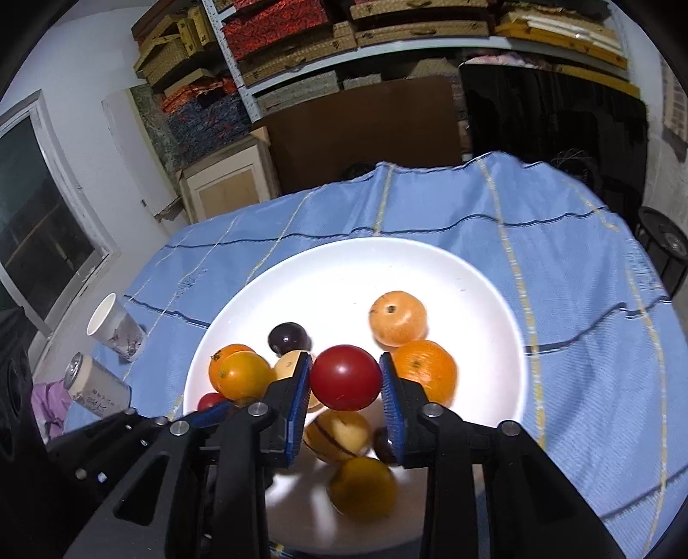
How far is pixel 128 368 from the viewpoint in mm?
282

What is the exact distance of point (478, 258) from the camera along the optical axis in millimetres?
240

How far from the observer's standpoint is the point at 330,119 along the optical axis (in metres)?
0.95

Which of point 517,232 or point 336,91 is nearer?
point 517,232

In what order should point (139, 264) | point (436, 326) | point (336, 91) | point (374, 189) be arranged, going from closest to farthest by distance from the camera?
point (436, 326) < point (374, 189) < point (336, 91) < point (139, 264)

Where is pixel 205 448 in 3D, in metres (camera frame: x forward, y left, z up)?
(0.065, 0.045, -0.050)

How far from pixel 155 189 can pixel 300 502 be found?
1.64m

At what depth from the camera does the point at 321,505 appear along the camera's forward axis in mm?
127

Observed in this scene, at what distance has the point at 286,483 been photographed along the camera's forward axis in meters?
0.14

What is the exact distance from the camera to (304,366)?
0.11m

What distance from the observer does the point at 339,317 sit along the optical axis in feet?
0.78

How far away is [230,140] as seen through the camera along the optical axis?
1.16 m

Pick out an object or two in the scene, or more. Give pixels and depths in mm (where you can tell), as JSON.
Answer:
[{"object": "plate", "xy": [344, 267], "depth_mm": 259}, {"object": "can", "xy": [93, 387]}, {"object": "red tomato", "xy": [345, 377], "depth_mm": 108}, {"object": "striped yellow fruit", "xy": [338, 434], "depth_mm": 127}, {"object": "paper cup", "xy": [114, 327]}]

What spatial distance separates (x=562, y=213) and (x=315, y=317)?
0.33 metres

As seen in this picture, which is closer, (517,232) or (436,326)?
(436,326)

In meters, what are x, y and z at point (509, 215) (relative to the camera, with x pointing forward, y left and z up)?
(0.271, -0.201, 0.096)

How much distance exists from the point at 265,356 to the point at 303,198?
1.034 feet

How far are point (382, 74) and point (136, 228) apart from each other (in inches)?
56.55
